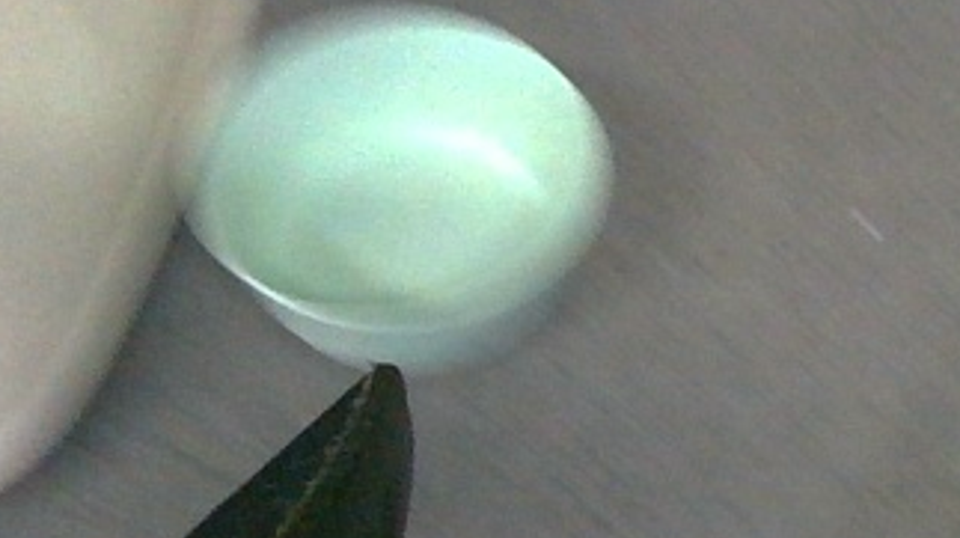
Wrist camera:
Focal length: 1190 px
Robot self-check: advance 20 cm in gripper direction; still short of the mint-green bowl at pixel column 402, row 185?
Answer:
yes
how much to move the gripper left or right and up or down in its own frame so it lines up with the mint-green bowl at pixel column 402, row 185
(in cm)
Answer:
9.6 cm left / 14.2 cm down
